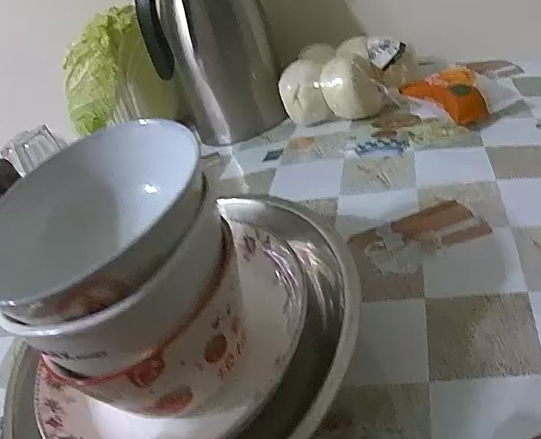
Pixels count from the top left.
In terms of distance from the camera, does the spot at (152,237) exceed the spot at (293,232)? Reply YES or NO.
NO

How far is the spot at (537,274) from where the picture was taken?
Maybe 0.245 meters.

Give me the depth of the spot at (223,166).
Maybe 0.495 meters.

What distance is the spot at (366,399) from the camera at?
About 0.218 meters.

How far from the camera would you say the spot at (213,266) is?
0.186 meters or so.

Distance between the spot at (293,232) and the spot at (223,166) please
Straight line: 0.249 meters.

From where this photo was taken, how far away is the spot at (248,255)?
About 0.279 meters.

